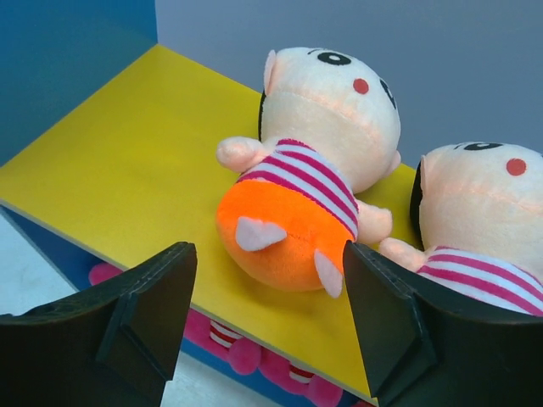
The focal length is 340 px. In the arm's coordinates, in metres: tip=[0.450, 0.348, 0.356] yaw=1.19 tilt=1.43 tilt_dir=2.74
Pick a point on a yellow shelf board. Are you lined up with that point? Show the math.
Yellow shelf board: at (125, 178)
Going straight down, the gripper lands at: (250, 273)
Gap right in the picture ≈ -0.090 m
Gap up in the picture ≈ 0.079 m
Picture right, in the arm's axes = (cos(yaw), sin(yaw)) = (cos(1.19), sin(1.19)) = (0.372, 0.928)
Picture up, in the arm's axes = (-sin(yaw), cos(yaw)) = (-0.928, 0.372)
Move = gap right × picture right + gap up × picture up = -0.090 × (0.372, 0.928) + 0.079 × (-0.928, 0.372) = (-0.107, -0.054) m
New position = tip + move = (0.450, 0.348) + (-0.107, -0.054) = (0.343, 0.294) m
Distance to move = √((-0.107)² + (-0.054)²) = 0.120 m
Lined up (within 0.02 m)? 0.120 ≥ 0.02, so no
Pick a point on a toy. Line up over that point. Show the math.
Toy: at (289, 215)
Going straight down, the gripper lands at: (250, 273)
Gap right in the picture ≈ 0.016 m
Gap up in the picture ≈ 0.022 m
Picture right, in the arm's axes = (cos(yaw), sin(yaw)) = (cos(1.19), sin(1.19)) = (0.372, 0.928)
Picture up, in the arm's axes = (-sin(yaw), cos(yaw)) = (-0.928, 0.372)
Move = gap right × picture right + gap up × picture up = 0.016 × (0.372, 0.928) + 0.022 × (-0.928, 0.372) = (-0.014, 0.023) m
New position = tip + move = (0.450, 0.348) + (-0.014, 0.023) = (0.436, 0.371) m
Distance to move = √((-0.014)² + 0.023²) = 0.027 m
Lined up before moving (within 0.02 m)? 0.027 ≥ 0.02, so no
